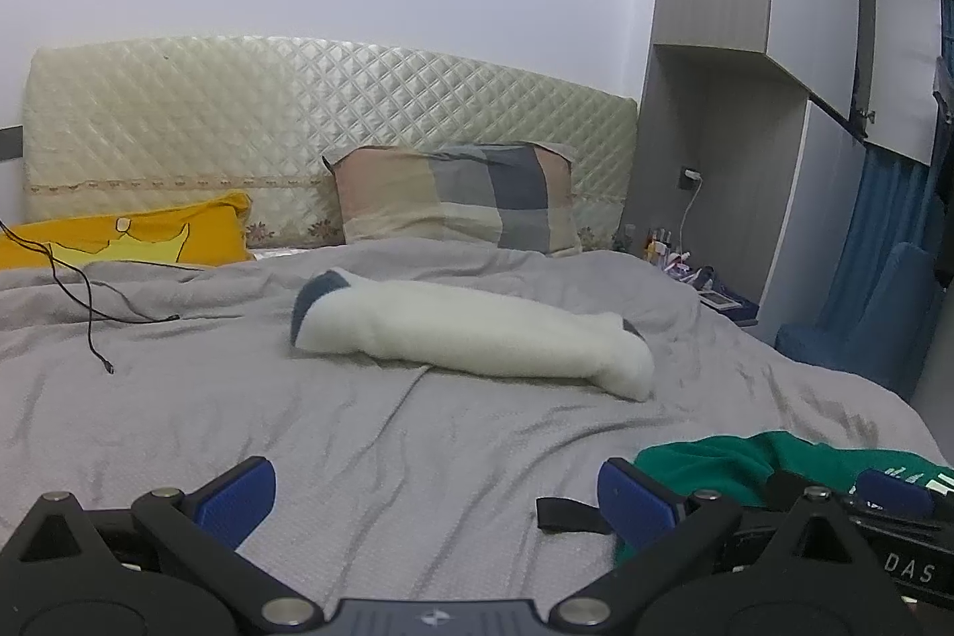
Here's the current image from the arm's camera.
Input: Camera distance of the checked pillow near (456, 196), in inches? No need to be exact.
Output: Maybe 48 in.
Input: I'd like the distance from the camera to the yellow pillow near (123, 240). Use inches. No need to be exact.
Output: Roughly 36 in.
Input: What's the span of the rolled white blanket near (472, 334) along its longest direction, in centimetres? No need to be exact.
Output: 53 cm end to end.
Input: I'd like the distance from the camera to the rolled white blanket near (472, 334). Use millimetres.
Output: It's roughly 707 mm from the lens.
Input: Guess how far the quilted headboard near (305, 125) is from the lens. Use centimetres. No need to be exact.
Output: Estimated at 117 cm.
